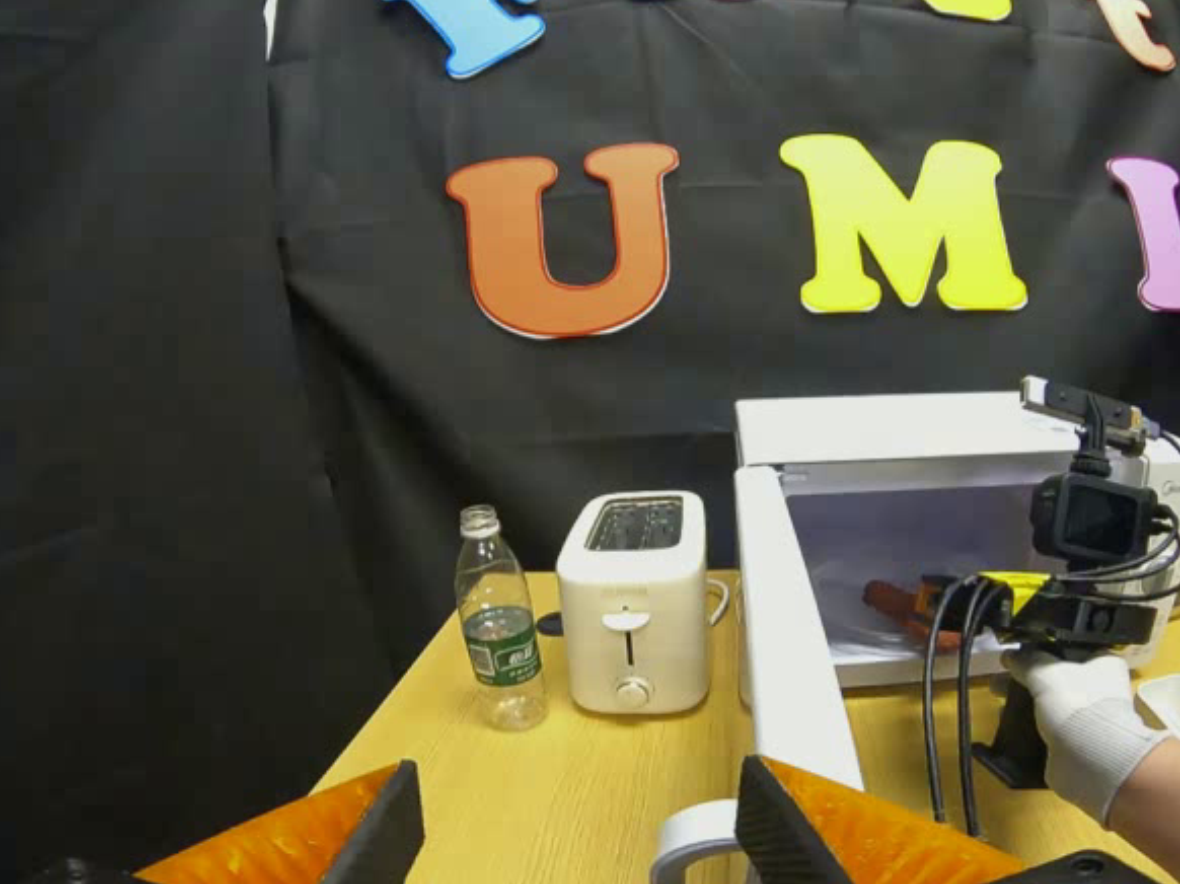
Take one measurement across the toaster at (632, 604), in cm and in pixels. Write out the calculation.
Real span ≈ 11.7 cm
Edges: (562, 608), (709, 601)
Span in pixels = √((709 - 562)² + (608 - 601)²) = 147 px
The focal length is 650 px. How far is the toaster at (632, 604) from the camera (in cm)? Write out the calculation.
Depth = focal length × real span / span in pixels = 650 × 11.7 / 147 = 51.7 cm
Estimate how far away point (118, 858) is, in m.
0.540
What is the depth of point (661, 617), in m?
0.491
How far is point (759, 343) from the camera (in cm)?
81.8
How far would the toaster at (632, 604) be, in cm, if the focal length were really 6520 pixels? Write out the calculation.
Depth = focal length × real span / span in pixels = 6520 × 11.7 / 147 = 518.9 cm
